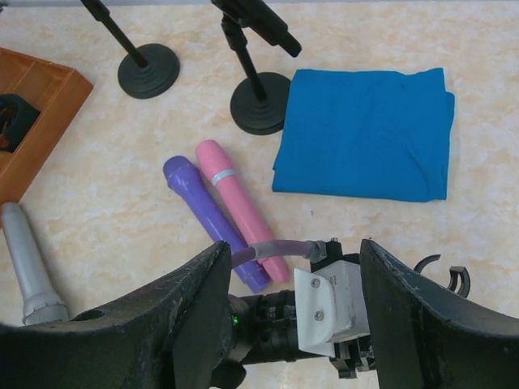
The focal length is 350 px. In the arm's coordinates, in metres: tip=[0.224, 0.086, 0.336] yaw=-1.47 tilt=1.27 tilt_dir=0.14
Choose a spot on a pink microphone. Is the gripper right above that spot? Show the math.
Pink microphone: at (232, 194)
Where the gripper would land: (313, 277)
Error right in the picture ≈ -0.132 m
Error up in the picture ≈ 0.152 m
Picture right, in the arm's axes = (cos(yaw), sin(yaw)) = (cos(-1.47), sin(-1.47)) = (0.101, -0.995)
Picture up, in the arm's axes = (-sin(yaw), cos(yaw)) = (0.995, 0.101)
Move = error right × picture right + error up × picture up = -0.132 × (0.101, -0.995) + 0.152 × (0.995, 0.101) = (0.138, 0.147) m
Target = tip + move = (0.224, 0.086) + (0.138, 0.147) = (0.362, 0.233) m
Distance to move = √(0.138² + 0.147²) = 0.202 m
Lined up (within 0.02 m)? 0.202 ≥ 0.02, so no
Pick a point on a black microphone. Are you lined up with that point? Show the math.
Black microphone: at (264, 24)
Where the gripper would land: (313, 277)
Error right in the picture ≈ -0.061 m
Error up in the picture ≈ 0.305 m
Picture right, in the arm's axes = (cos(yaw), sin(yaw)) = (cos(-1.47), sin(-1.47)) = (0.101, -0.995)
Picture up, in the arm's axes = (-sin(yaw), cos(yaw)) = (0.995, 0.101)
Move = error right × picture right + error up × picture up = -0.061 × (0.101, -0.995) + 0.305 × (0.995, 0.101) = (0.297, 0.091) m
Target = tip + move = (0.224, 0.086) + (0.297, 0.091) = (0.521, 0.177) m
Distance to move = √(0.297² + 0.091²) = 0.311 m
Lined up (within 0.02 m)? 0.311 ≥ 0.02, so no
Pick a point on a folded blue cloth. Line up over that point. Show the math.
Folded blue cloth: at (366, 134)
Where the gripper would land: (313, 277)
Error right in the picture ≈ 0.057 m
Error up in the picture ≈ 0.243 m
Picture right, in the arm's axes = (cos(yaw), sin(yaw)) = (cos(-1.47), sin(-1.47)) = (0.101, -0.995)
Picture up, in the arm's axes = (-sin(yaw), cos(yaw)) = (0.995, 0.101)
Move = error right × picture right + error up × picture up = 0.057 × (0.101, -0.995) + 0.243 × (0.995, 0.101) = (0.248, -0.032) m
Target = tip + move = (0.224, 0.086) + (0.248, -0.032) = (0.472, 0.054) m
Distance to move = √(0.248² + (-0.032)²) = 0.250 m
Lined up before the move (within 0.02 m)? 0.250 ≥ 0.02, so no
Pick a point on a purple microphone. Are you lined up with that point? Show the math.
Purple microphone: at (203, 211)
Where the gripper would land: (313, 277)
Error right in the picture ≈ -0.172 m
Error up in the picture ≈ 0.131 m
Picture right, in the arm's axes = (cos(yaw), sin(yaw)) = (cos(-1.47), sin(-1.47)) = (0.101, -0.995)
Picture up, in the arm's axes = (-sin(yaw), cos(yaw)) = (0.995, 0.101)
Move = error right × picture right + error up × picture up = -0.172 × (0.101, -0.995) + 0.131 × (0.995, 0.101) = (0.113, 0.184) m
Target = tip + move = (0.224, 0.086) + (0.113, 0.184) = (0.337, 0.270) m
Distance to move = √(0.113² + 0.184²) = 0.216 m
Lined up (within 0.02 m)? 0.216 ≥ 0.02, so no
